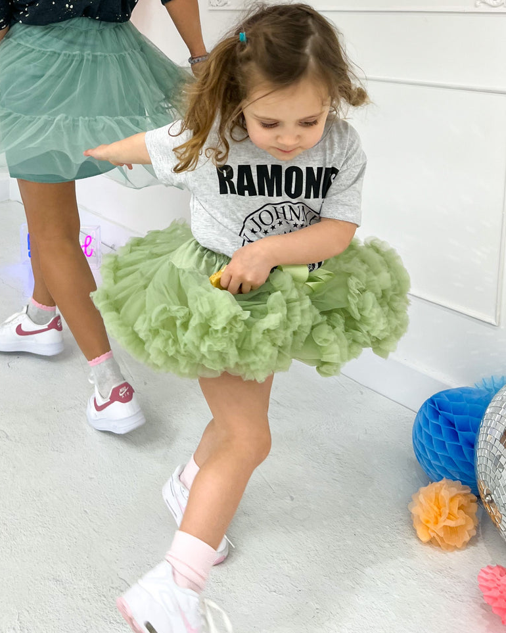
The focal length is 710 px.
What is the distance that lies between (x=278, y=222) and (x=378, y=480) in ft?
2.05

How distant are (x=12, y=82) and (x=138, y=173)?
29 cm

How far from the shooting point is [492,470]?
1.16 meters

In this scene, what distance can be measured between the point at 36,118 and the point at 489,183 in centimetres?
88

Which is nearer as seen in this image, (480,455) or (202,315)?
(202,315)

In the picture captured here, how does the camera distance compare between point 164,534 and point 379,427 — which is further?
point 379,427

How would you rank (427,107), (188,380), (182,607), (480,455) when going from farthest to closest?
(188,380), (427,107), (480,455), (182,607)

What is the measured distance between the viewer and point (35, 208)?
147cm

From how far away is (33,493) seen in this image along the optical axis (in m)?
1.38

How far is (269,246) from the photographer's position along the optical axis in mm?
1022

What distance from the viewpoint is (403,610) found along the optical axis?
1.14m

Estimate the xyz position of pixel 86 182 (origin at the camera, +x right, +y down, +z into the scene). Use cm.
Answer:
(-62, -50, 264)

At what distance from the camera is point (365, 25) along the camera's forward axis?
1.49 m

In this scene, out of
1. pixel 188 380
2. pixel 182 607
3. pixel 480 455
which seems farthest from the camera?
pixel 188 380

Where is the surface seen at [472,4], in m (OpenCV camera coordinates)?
(0.41, -0.58, 1.31)

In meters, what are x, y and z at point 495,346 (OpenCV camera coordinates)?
(0.51, 0.06, 1.48)

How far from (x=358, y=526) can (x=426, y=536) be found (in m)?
0.13

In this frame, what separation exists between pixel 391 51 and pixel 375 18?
0.08 m

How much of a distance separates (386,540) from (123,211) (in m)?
1.58

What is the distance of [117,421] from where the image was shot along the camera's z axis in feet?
5.02

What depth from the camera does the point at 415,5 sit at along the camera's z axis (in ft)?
4.58

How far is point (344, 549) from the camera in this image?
127cm
